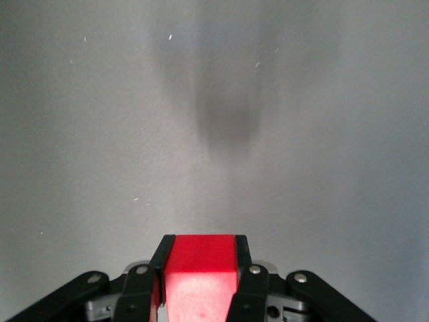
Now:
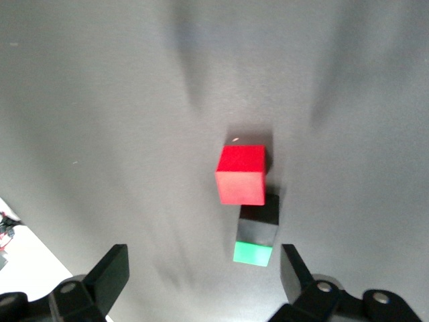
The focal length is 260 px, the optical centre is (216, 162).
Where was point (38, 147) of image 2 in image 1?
[34, 300]
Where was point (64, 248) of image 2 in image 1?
out of view
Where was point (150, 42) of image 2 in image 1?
[149, 235]
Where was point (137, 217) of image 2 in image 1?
out of view
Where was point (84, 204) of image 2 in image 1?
out of view
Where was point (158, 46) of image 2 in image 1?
[154, 237]
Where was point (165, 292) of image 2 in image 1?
out of view
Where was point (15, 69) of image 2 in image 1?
[37, 248]
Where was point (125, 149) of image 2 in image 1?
hidden
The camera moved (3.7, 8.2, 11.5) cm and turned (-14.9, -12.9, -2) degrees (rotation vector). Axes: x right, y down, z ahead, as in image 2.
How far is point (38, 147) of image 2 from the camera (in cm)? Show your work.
Same point in image 1: (34, 300)
Lens distortion: small
With the camera's turn undone = (34, 300) rotated by (14.9, 12.9, 2) degrees = (119, 208)
Parallax in x = 119 - 38 = 81 px
Pixels from centre = 119 - 216 = -97 px
Depth = (focal length * move right - pixels from centre * move ahead) / parallax = (260 * 3.7 - (-97) * 11.5) / 81 = (962 - (-1115.5)) / 81 = 2077.5 / 81 = 25.6 cm
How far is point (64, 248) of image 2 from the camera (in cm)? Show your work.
Same point in image 1: out of view, so can't triangulate
Depth by eye: about 38.4 cm
